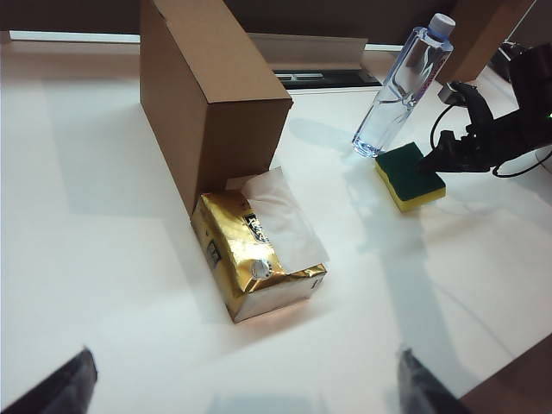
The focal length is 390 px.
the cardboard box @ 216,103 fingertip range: 298 millimeters
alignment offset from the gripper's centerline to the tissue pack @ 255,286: 20 millimeters to the left and 170 millimeters down
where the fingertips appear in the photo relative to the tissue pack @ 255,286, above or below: below
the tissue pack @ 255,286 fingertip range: 286 millimeters
